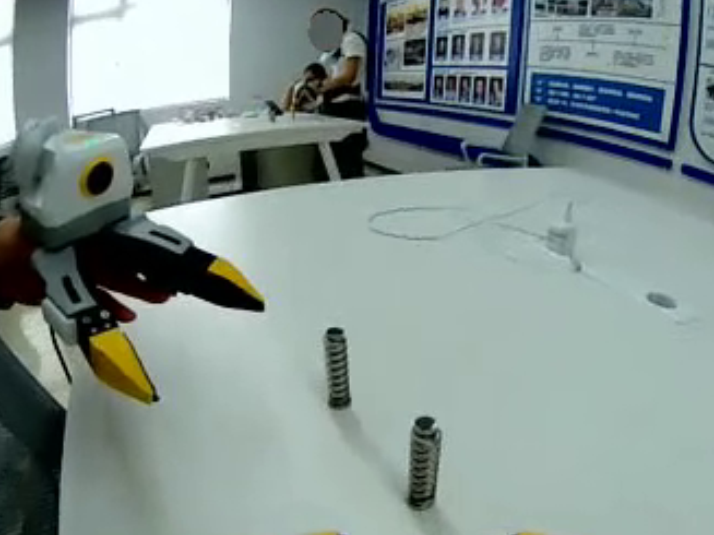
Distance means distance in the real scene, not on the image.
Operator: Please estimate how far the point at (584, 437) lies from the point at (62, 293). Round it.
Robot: ~14 inches.
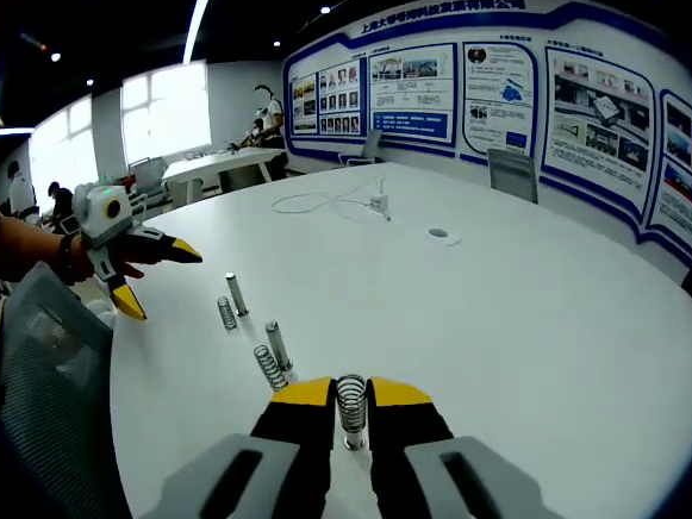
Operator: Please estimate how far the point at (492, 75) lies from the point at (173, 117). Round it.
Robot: ~176 inches.
